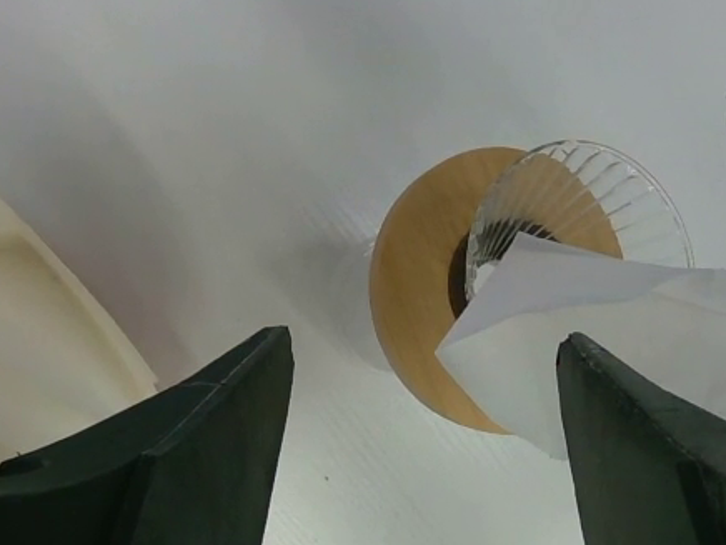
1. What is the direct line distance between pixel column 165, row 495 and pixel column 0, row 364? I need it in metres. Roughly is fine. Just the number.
0.20
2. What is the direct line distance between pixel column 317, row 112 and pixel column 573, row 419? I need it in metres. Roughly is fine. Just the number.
0.31
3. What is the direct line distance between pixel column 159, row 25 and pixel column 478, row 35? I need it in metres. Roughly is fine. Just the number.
0.21
